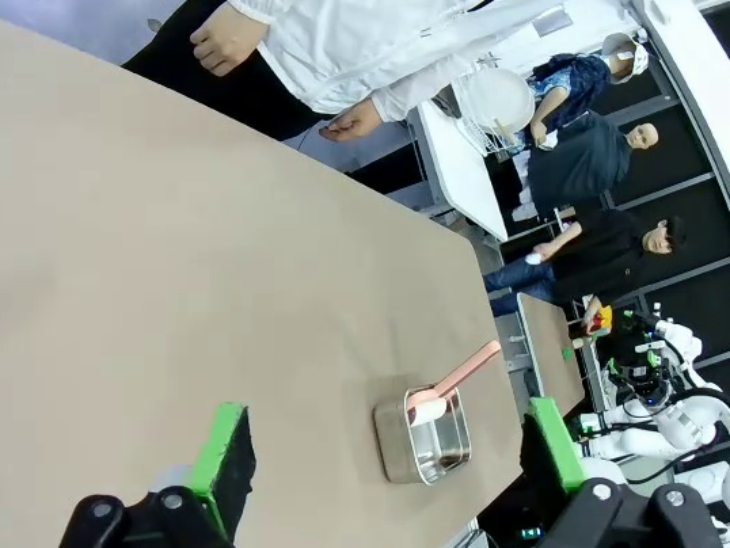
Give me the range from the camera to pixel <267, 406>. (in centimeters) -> Around 46.8 centimeters
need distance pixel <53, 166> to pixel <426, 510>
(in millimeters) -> Around 624 millimeters
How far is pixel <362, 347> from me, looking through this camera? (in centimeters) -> Around 65.1 centimeters
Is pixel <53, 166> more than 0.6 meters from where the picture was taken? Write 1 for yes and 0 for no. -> 0
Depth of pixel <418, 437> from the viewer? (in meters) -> Around 0.693 meters
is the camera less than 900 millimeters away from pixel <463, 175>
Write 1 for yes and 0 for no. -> 0
